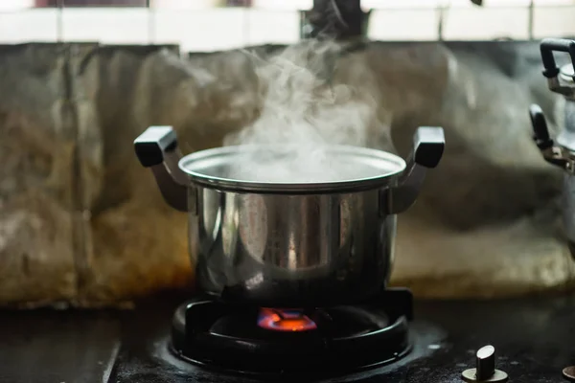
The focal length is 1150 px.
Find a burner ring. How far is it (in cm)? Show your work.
Pixel: (282, 347)
Edges: (172, 335), (410, 349)
Size in the image = √((410 − 172)² + (349 − 335)²) = 238 px
Physical size ≈ 24.6 cm
Depth = focal length × physical size / size in the image = 1150 × 24.6 / 238 = 118.9 cm
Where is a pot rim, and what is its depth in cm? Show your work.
Pixel: (293, 187)
Edges: (178, 166), (402, 171)
Size in the image = √((402 − 178)² + (171 − 166)²) = 224 px
Physical size ≈ 22.5 cm
Depth = focal length × physical size / size in the image = 1150 × 22.5 / 224 = 115.5 cm
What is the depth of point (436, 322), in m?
1.345
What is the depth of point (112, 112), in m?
1.379
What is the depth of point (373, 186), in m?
1.143
